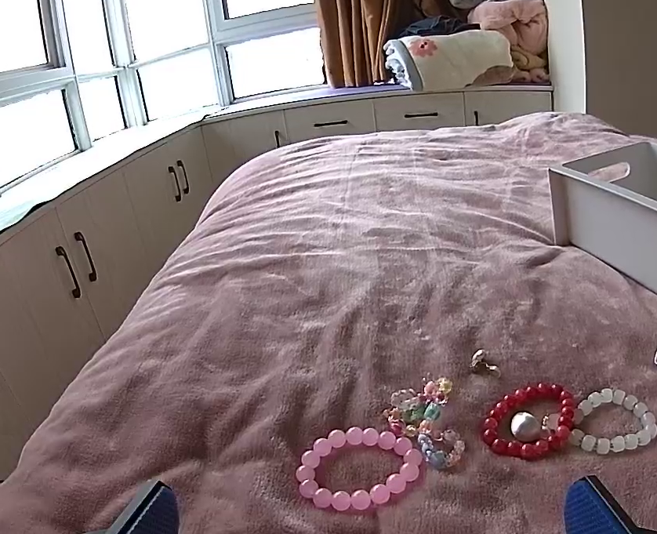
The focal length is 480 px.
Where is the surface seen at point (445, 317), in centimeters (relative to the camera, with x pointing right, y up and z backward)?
(10.2, -4.3, -41.0)

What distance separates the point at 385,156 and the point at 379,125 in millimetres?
1070

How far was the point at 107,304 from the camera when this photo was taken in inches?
45.41

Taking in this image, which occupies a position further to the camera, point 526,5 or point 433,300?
point 526,5

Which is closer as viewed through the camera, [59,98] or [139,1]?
[59,98]

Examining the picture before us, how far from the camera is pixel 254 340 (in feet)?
1.38

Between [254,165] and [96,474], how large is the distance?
0.78 m

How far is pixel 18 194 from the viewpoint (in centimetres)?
124.2

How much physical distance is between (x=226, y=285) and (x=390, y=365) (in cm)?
22.9

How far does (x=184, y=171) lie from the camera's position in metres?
1.71

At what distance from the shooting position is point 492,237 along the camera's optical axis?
54.0 centimetres

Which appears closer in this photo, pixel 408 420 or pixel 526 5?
pixel 408 420

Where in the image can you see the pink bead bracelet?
(361, 469)

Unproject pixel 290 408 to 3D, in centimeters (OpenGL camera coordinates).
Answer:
(-2.8, -10.1, -33.5)

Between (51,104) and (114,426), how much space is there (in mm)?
2069

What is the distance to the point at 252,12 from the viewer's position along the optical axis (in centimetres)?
229.1

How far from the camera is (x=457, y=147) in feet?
2.93

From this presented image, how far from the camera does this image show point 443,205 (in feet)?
2.10

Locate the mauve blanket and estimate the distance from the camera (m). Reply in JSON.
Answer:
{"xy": [363, 248], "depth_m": 0.550}
